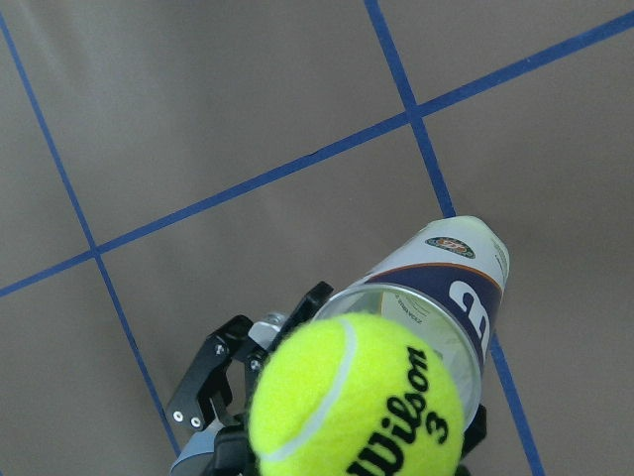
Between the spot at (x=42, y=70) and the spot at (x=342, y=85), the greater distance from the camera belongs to the spot at (x=42, y=70).
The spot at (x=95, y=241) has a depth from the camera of 53.5 cm.
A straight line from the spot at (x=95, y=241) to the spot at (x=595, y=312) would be 51.0 cm long.
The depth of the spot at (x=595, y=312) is 34.6 cm.
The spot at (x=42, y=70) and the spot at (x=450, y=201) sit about 46.6 cm from each other.
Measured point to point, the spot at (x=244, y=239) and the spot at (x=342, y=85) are 17.5 cm apart.
